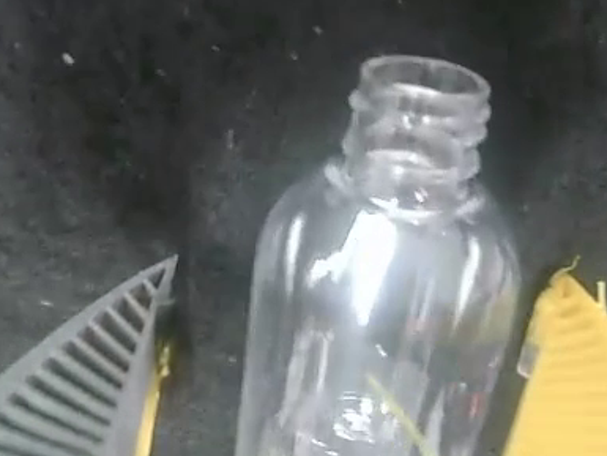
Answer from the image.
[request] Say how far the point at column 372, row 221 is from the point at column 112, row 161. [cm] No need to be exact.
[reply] 5cm
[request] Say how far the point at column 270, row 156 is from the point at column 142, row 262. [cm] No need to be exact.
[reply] 3cm
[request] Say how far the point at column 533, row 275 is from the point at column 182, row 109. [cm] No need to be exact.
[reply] 8cm
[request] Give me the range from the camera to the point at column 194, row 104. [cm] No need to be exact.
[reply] 12cm
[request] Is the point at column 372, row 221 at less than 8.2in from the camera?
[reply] yes
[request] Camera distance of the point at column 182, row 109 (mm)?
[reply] 121mm
